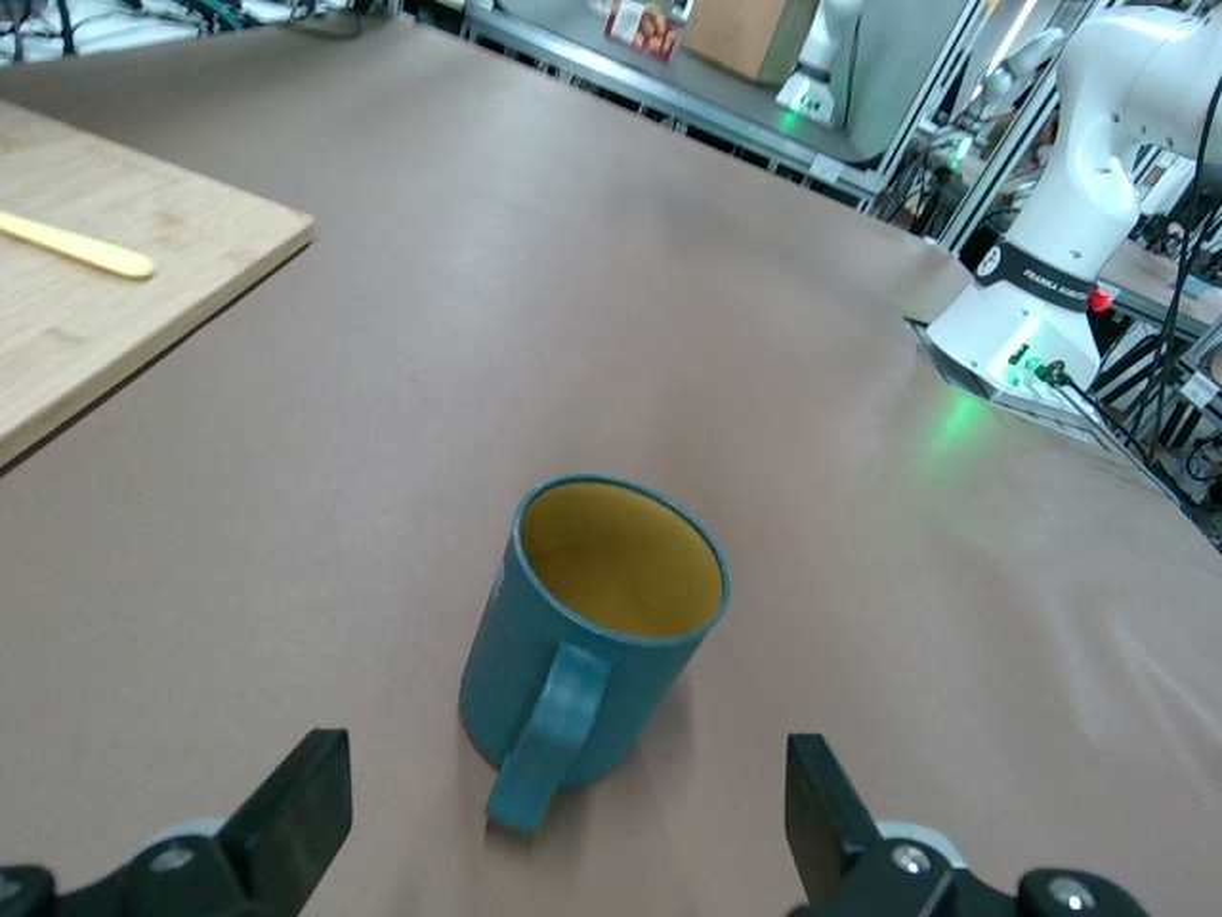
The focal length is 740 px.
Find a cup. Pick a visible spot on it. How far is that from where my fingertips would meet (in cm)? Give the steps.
Where the fingertips would meet: pixel (570, 746), depth ≈ 16.4 cm
Cup: pixel (596, 640), depth ≈ 22.3 cm
Forward = object depth - fingertip depth = 22.3 - 16.4 = 5.9 cm
Right of the fingertips ≈ 0.4 cm
Down from the fingertips ≈ -1.0 cm
Straight-line distance = √(forward² + right² + down²) = √(5.9² + 0.4² + (-1.0)²) = 6.0 cm
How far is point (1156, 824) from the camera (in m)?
0.38
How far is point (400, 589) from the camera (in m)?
0.33
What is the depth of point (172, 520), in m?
0.31
